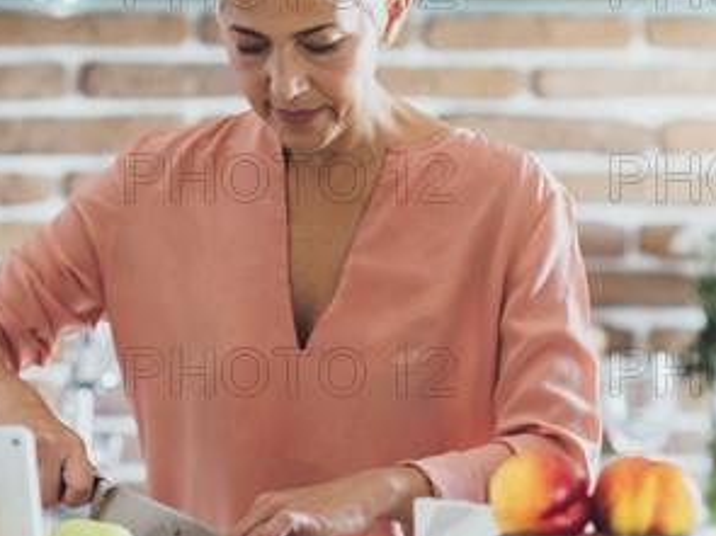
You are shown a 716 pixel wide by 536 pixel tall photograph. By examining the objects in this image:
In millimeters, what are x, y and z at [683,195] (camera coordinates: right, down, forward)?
(537, -120, 4323)

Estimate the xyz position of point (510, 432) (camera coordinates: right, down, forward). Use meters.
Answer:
(0.15, 0.16, 2.53)

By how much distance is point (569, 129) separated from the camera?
4.31 meters

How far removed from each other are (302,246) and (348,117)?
0.56 ft

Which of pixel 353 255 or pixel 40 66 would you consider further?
pixel 40 66

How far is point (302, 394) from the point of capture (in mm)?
2589

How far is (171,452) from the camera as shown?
2.72m

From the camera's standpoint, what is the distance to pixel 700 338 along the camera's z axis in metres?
4.23

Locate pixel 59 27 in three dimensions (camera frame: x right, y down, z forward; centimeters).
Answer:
(-48, -39, 421)

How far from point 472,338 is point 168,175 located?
37 cm

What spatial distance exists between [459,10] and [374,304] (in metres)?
1.70

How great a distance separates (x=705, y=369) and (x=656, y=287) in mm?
183

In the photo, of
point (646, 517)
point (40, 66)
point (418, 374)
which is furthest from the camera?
point (40, 66)

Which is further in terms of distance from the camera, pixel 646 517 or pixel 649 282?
pixel 649 282

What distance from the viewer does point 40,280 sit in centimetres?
274

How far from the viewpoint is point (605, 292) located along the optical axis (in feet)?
14.1

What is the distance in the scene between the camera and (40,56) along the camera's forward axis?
4.21 metres

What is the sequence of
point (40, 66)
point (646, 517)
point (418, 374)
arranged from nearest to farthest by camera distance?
1. point (646, 517)
2. point (418, 374)
3. point (40, 66)

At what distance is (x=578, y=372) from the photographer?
2.55 metres

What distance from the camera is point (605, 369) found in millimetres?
4181

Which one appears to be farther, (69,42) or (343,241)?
(69,42)

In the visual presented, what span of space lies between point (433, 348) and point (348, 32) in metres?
0.33

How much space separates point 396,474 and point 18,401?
0.40 m
